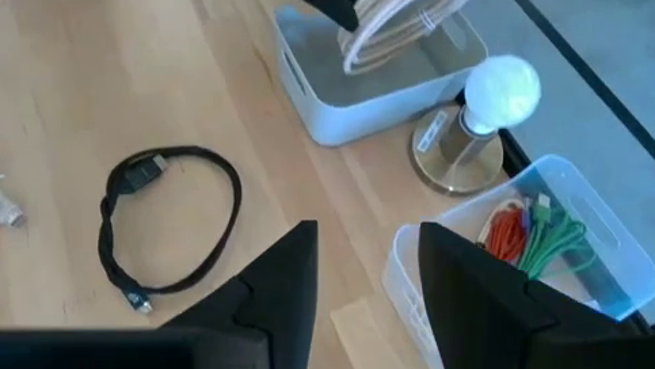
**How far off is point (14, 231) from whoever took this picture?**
It's about 39 centimetres away.

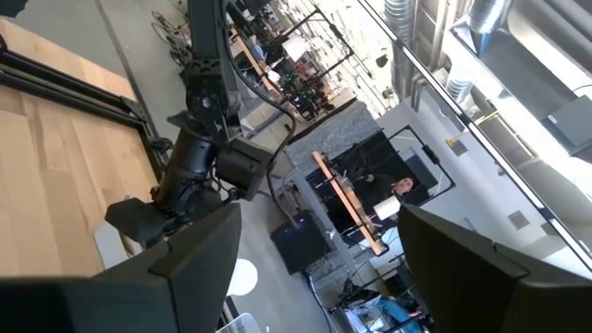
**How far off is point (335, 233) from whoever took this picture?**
It's about 317 centimetres away.

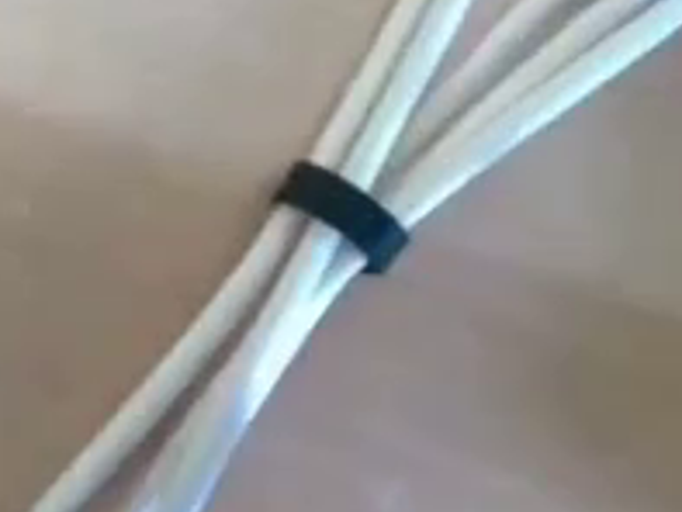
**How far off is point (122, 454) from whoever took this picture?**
It's about 11 centimetres away.

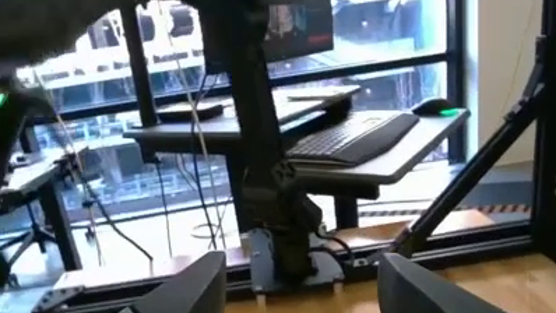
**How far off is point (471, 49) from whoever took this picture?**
It's about 330 centimetres away.

